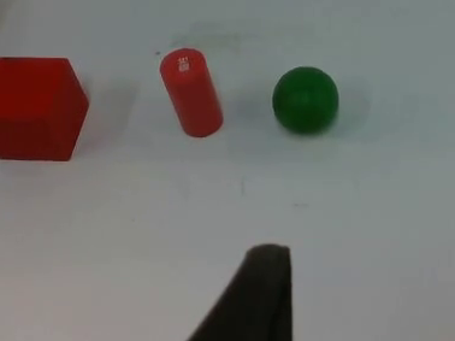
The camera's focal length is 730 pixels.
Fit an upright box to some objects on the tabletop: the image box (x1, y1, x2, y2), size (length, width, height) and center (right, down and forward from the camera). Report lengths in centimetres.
1. red cylinder: [160, 48, 223, 137], [2.9, 2.3, 5.9], [-2.1, -4.7, 47.5] cm
2. green ball: [272, 66, 338, 134], [4.0, 3.2, 3.7], [5.1, -4.0, 46.9] cm

